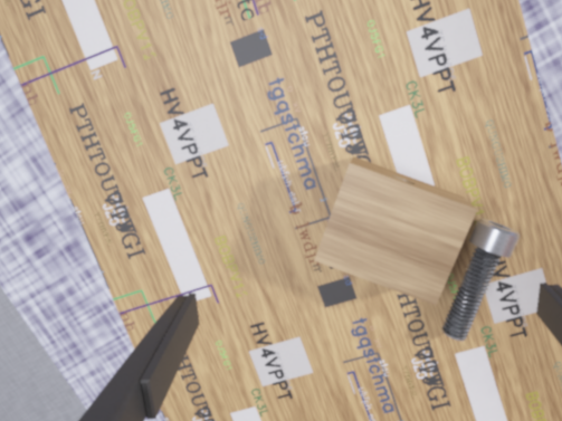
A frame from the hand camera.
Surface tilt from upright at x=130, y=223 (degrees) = 90
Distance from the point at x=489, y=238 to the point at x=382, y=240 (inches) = 3.1
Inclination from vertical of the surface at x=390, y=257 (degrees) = 90
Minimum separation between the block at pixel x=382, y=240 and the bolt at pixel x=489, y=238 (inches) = 0.5
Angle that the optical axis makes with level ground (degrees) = 75
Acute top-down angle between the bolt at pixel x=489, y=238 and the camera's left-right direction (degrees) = 72
